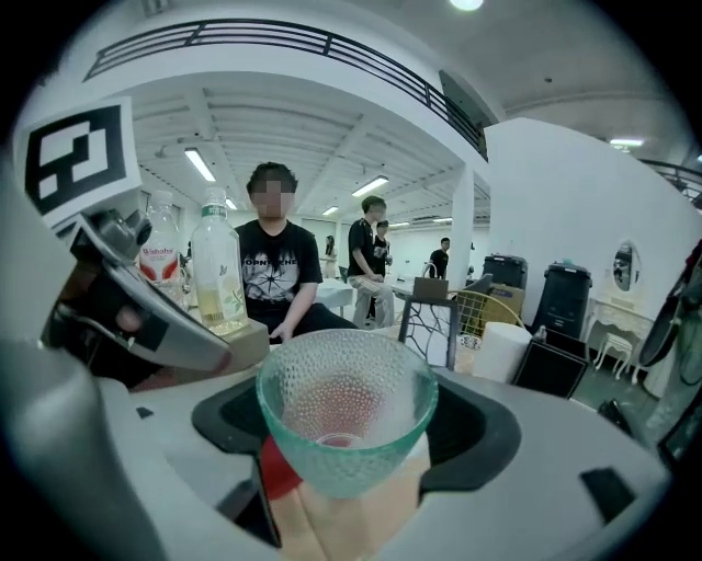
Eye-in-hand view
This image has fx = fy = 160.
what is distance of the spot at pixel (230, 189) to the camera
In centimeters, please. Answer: 320.8 cm
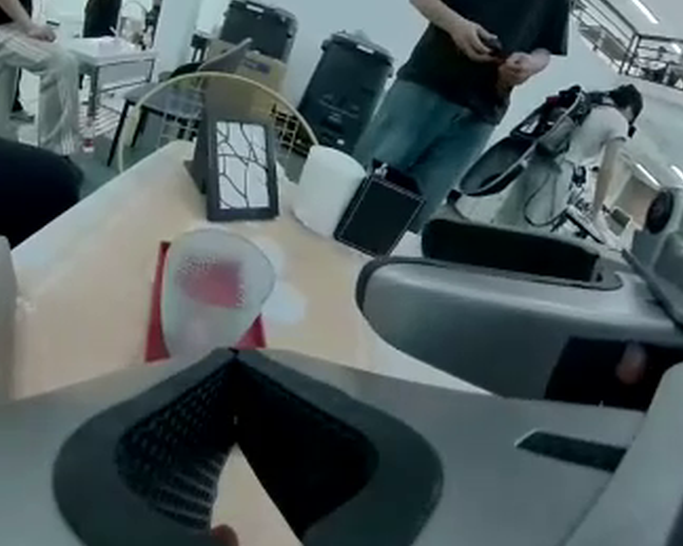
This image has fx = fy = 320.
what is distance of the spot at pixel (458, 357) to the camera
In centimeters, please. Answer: 9.1 cm
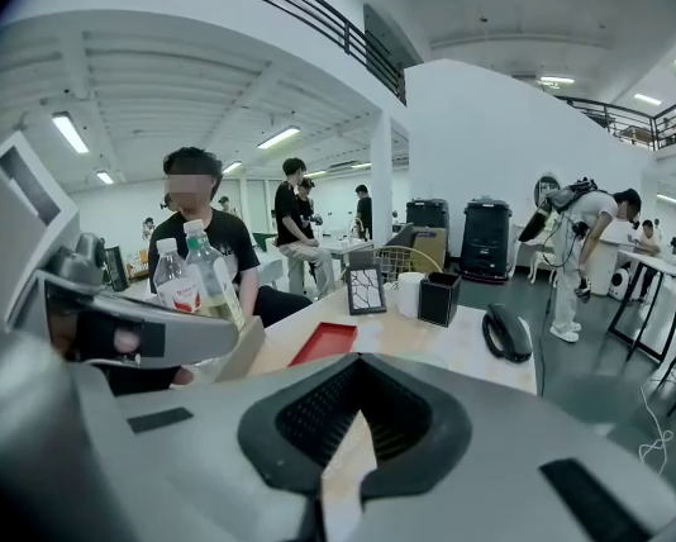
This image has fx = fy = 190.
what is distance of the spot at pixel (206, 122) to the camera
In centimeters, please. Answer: 222.6 cm
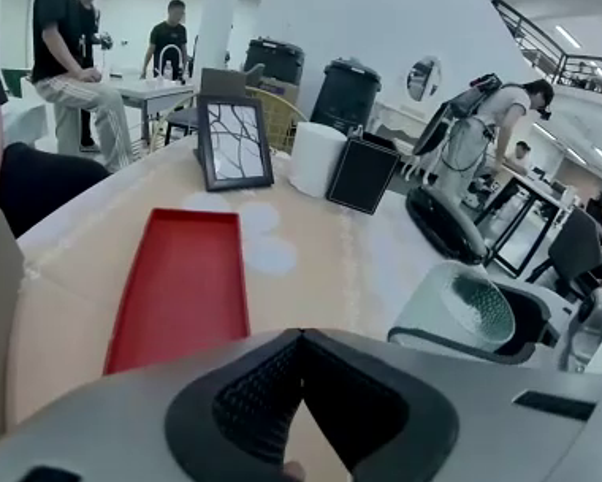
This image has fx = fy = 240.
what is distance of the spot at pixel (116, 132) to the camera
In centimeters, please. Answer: 101.6 cm
